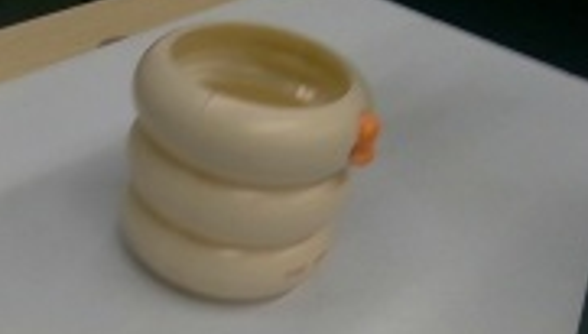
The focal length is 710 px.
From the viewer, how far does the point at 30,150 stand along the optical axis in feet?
1.24

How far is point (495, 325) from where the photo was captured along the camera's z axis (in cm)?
35.7

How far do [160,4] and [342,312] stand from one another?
39.3cm

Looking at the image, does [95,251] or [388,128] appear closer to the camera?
[95,251]

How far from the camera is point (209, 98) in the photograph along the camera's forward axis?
0.27m

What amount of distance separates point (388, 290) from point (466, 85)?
270mm

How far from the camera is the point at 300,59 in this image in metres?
0.33

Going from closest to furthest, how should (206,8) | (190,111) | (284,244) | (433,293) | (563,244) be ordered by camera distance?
(190,111) < (284,244) < (433,293) < (563,244) < (206,8)

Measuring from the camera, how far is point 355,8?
678 mm

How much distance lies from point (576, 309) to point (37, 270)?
0.883 feet

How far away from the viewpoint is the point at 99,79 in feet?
1.51

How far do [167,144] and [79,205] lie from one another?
9.8 cm

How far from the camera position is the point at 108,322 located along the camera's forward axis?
0.957 feet

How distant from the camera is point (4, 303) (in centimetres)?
28.5

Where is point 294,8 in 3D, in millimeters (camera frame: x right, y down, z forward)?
(-3, -140, 644)

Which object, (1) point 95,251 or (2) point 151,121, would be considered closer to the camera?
(2) point 151,121

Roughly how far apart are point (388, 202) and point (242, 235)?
151mm

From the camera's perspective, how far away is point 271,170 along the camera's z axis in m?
0.28

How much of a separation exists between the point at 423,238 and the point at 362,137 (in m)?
0.13

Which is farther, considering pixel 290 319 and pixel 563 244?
pixel 563 244

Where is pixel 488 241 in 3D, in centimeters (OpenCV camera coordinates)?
(10.5, 4.2, 41.4)

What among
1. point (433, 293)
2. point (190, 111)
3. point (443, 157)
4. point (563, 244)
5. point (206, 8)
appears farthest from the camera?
point (206, 8)

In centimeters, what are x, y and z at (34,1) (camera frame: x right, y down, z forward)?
(-77.5, -49.7, 203.7)
